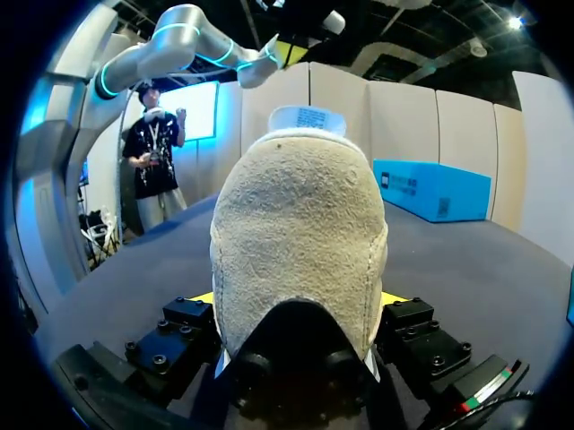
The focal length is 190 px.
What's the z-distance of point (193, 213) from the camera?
43.7 centimeters
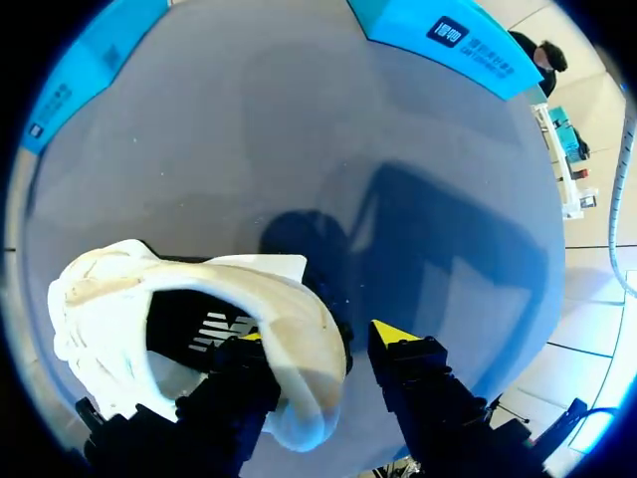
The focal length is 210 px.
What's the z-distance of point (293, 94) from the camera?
16.3 centimeters
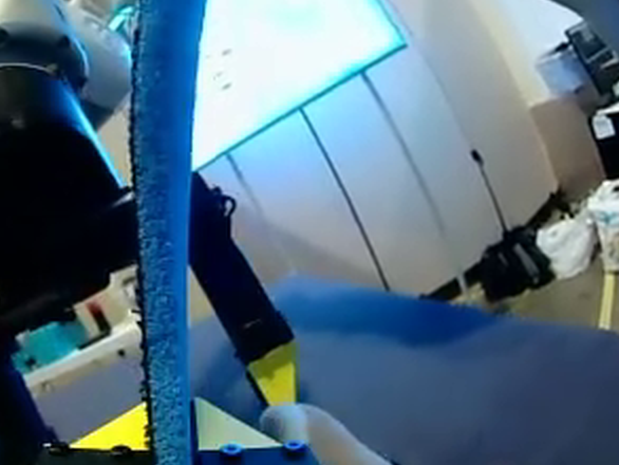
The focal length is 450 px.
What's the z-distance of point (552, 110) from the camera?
255.1 centimeters
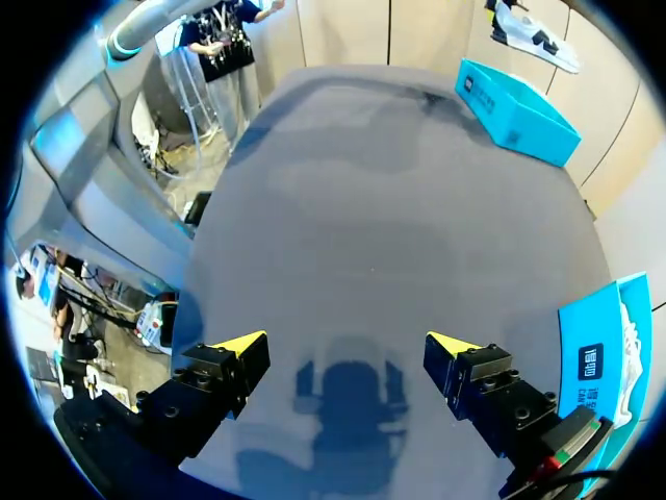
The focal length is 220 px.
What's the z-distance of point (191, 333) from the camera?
25.7 centimeters
